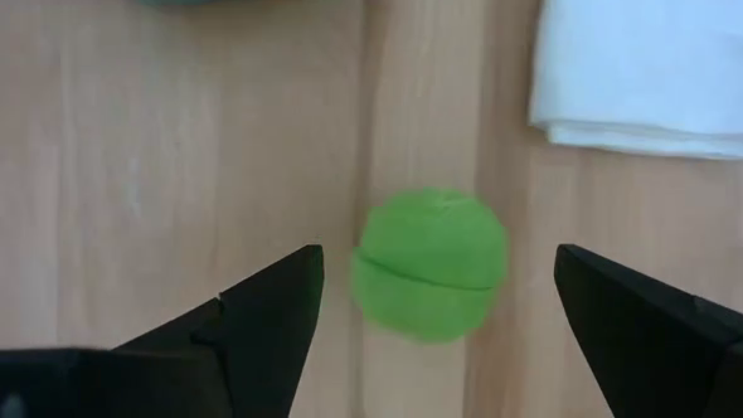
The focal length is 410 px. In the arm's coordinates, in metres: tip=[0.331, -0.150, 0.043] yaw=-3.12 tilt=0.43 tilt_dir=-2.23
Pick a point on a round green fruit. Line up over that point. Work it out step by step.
Round green fruit: pixel (430, 265)
Where the gripper would land: (436, 262)
Offset right in the picture ≈ -0.002 m
Offset up in the picture ≈ -0.001 m
Picture right, in the arm's axes = (cos(yaw), sin(yaw)) = (cos(-3.12), sin(-3.12)) = (-1.000, -0.022)
Picture up, in the arm's axes = (-sin(yaw), cos(yaw)) = (0.022, -1.000)
Move = offset right * picture right + offset up * picture up = -0.002 * (-1.000, -0.022) + (-0.001) * (0.022, -1.000) = (0.002, 0.001) m
Goal = tip + move = (0.331, -0.150) + (0.002, 0.001) = (0.333, -0.149) m
Distance to move = sqrt(0.002^2 + 0.001^2) = 0.002 m
Lined up before moving (within 0.02 m)? 0.002 < 0.02, so yes
